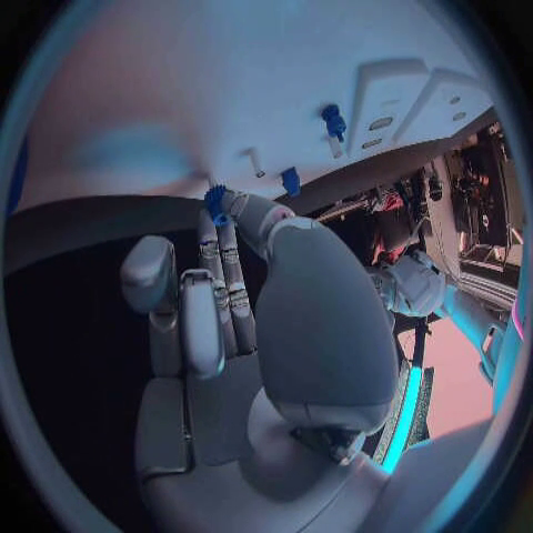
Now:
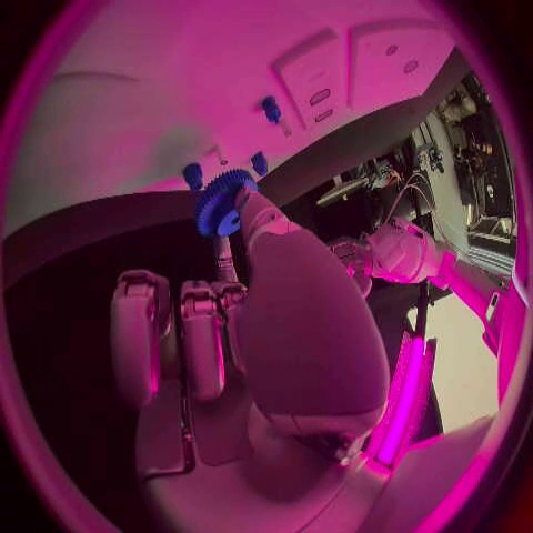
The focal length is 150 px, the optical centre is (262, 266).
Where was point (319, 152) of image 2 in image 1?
[343, 177]
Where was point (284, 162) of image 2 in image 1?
[310, 182]
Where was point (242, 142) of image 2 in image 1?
[283, 153]
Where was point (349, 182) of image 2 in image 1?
[348, 203]
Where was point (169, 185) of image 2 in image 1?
[182, 192]
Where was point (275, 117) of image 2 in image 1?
[339, 132]
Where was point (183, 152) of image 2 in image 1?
[212, 148]
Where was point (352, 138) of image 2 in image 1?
[376, 166]
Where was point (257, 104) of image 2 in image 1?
[321, 111]
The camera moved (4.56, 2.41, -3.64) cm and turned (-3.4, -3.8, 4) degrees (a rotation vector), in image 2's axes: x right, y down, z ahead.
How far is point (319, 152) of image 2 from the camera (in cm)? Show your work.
Match in image 1: (343, 177)
Lens distortion: too large to triangulate
Depth ≈ 26.6 cm
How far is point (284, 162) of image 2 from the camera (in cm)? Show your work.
Match in image 1: (310, 182)
Lens distortion: too large to triangulate
Depth ≈ 25.8 cm
